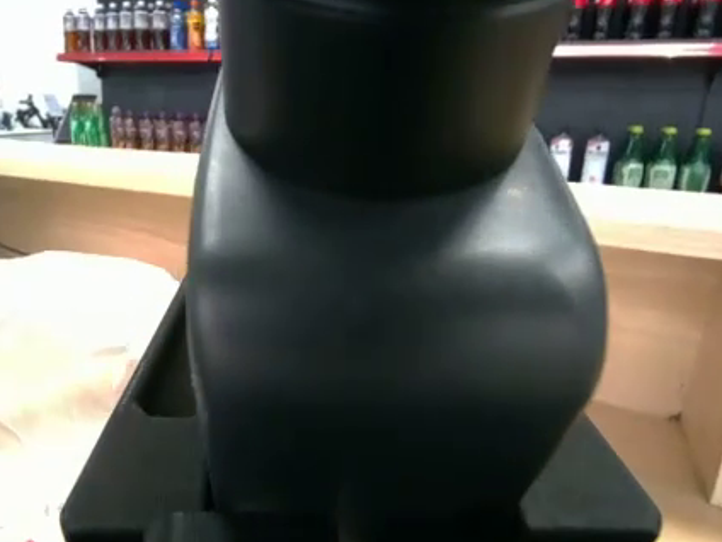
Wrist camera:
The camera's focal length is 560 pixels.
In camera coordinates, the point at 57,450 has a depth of 35.1 centimetres.
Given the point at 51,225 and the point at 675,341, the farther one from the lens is the point at 51,225.
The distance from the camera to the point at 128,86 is 204.8 centimetres.
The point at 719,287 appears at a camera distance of 40.5 centimetres.
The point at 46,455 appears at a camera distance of 34.5 centimetres.
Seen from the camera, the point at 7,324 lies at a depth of 35.6 centimetres.
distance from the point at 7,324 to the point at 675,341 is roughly 47.7 centimetres
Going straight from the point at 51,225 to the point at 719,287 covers 63.7 centimetres.
